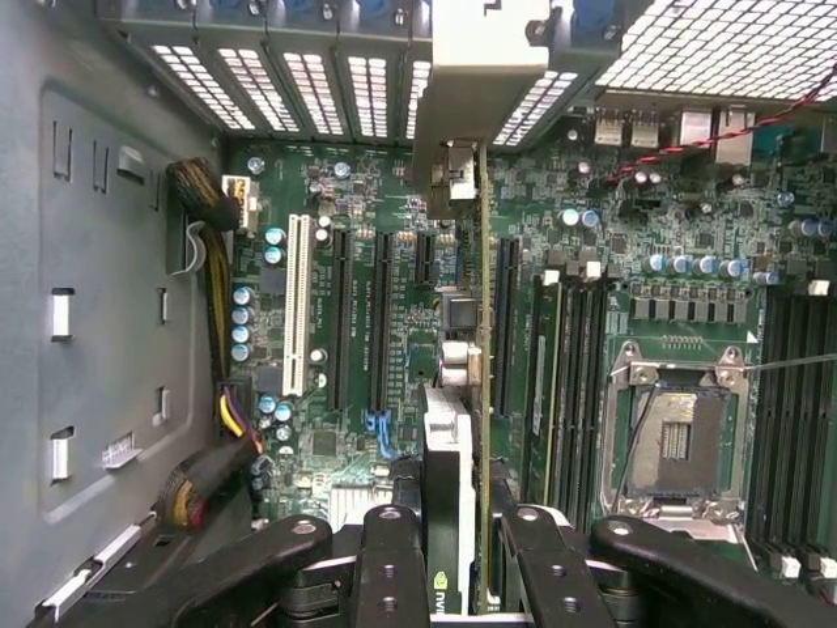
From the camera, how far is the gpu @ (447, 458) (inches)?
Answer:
4.8 in
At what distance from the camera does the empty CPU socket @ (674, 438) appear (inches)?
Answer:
10.6 in
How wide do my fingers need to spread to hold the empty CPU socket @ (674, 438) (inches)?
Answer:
3.0 in
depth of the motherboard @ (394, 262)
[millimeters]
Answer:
257 mm
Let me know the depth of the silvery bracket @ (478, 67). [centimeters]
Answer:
9.1 cm
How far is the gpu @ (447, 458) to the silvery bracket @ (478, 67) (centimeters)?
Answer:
8.4 cm
